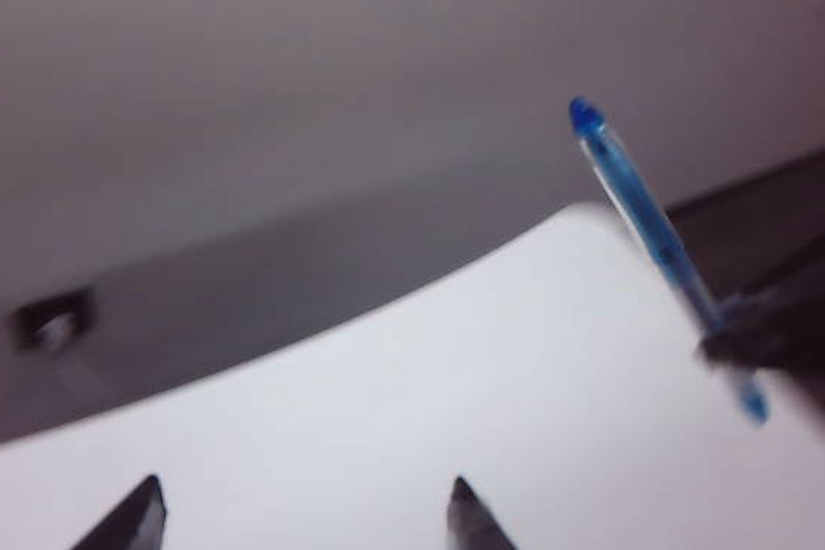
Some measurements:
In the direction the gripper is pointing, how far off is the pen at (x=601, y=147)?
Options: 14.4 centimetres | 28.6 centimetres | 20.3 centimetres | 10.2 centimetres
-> 14.4 centimetres
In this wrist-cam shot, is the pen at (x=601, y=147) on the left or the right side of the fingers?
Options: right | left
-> right
